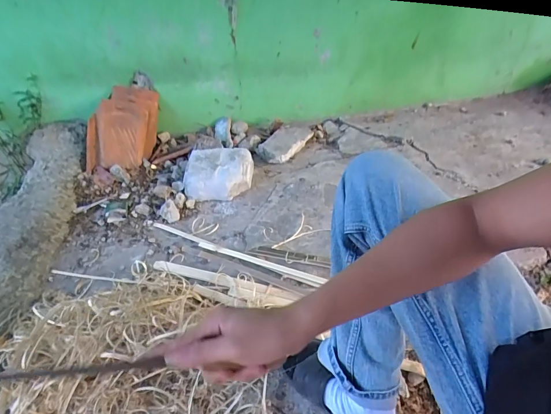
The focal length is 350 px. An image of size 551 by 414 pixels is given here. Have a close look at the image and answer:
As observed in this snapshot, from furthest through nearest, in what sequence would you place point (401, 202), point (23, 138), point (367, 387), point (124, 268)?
point (23, 138) → point (124, 268) → point (367, 387) → point (401, 202)

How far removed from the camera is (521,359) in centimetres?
35.1

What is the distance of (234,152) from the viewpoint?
1330 mm

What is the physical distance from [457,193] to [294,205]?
523 mm

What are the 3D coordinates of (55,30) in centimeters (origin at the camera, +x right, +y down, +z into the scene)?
(-84.9, -68.2, 136.8)

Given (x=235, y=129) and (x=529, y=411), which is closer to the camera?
(x=529, y=411)

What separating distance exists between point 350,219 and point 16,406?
0.771m

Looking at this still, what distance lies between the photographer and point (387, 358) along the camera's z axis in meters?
0.567

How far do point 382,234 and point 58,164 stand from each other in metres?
1.379

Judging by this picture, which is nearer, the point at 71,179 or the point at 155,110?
the point at 71,179

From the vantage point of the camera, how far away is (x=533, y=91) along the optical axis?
1470 millimetres

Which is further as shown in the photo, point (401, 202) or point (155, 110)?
point (155, 110)

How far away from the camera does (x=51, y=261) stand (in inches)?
43.65

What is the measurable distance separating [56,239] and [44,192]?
0.216 meters

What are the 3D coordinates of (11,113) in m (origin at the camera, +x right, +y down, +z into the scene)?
(-1.158, -0.409, 1.552)

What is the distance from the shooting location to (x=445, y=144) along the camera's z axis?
4.332 ft

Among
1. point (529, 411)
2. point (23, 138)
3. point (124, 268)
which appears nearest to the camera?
point (529, 411)

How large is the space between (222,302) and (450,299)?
602 mm

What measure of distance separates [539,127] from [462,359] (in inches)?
51.68

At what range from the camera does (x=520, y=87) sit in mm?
1485

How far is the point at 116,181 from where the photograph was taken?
4.564ft

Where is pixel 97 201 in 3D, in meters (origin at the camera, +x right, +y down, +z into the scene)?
(-0.664, -0.021, 1.324)

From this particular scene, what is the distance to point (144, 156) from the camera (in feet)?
4.779
